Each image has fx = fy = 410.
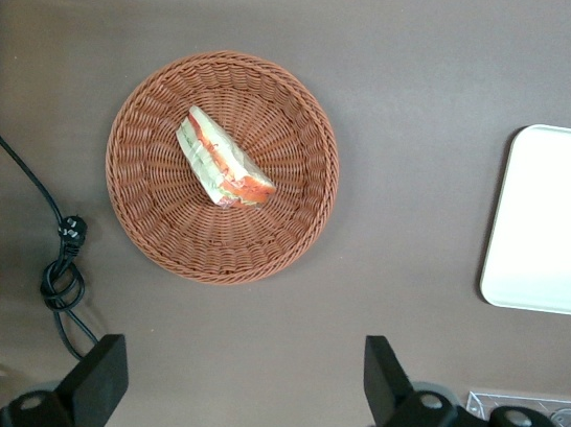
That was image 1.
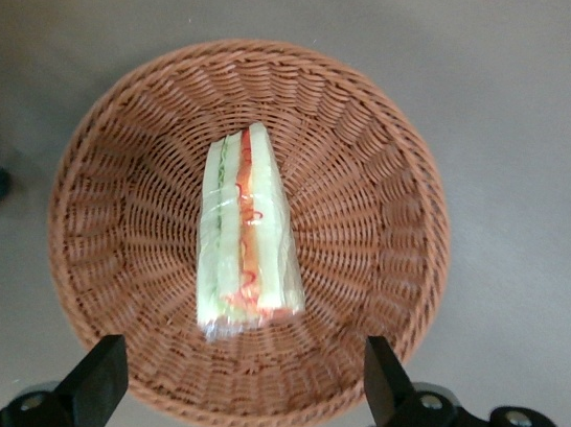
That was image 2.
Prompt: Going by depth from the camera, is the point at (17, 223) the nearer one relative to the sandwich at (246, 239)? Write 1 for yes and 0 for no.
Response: 0

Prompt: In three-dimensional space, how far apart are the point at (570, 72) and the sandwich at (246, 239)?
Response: Best guess: 11.3 inches.

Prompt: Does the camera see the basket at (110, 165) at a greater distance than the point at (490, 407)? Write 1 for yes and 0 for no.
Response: 0

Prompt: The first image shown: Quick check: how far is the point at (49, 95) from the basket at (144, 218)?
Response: Straight line: 8.4 inches.

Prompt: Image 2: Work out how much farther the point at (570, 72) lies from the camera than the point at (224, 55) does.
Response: The point at (570, 72) sits 1.8 inches further back.

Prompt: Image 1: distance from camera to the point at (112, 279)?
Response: Somewhere near 23.0 inches.

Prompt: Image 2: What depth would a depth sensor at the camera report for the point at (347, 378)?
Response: Looks like 12.2 inches.

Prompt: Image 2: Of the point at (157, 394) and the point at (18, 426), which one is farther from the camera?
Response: It's the point at (157, 394).

